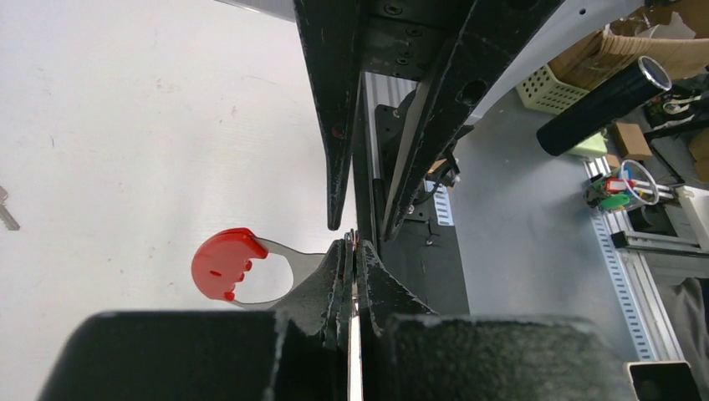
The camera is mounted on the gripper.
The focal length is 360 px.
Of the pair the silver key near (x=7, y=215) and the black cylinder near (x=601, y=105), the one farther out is the black cylinder.
